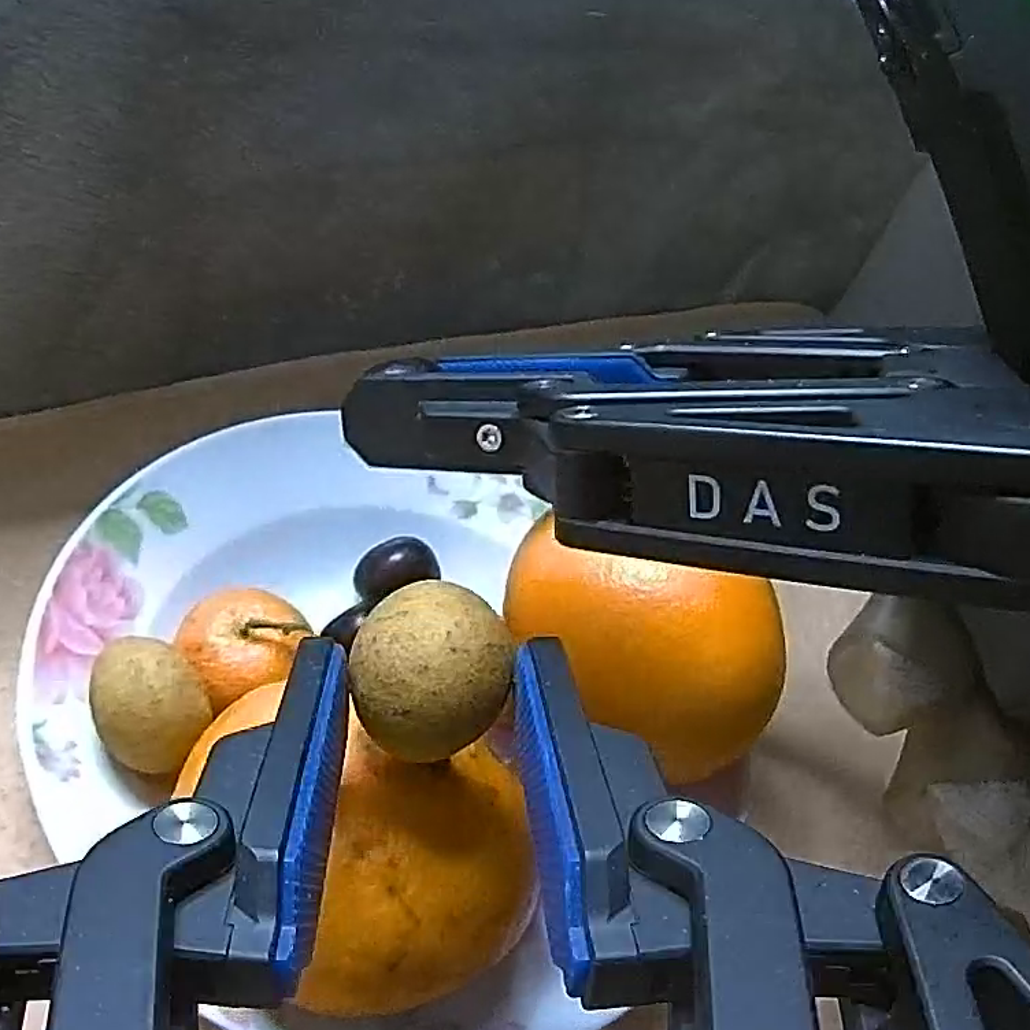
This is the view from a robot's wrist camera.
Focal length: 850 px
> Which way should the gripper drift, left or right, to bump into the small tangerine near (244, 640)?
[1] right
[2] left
[2] left
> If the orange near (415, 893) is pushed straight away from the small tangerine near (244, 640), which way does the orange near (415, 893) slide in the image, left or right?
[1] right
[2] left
[1] right
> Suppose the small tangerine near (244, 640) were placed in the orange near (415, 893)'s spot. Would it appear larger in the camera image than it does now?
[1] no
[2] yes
[2] yes
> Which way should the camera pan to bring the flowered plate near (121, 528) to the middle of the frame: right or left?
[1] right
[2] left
[2] left
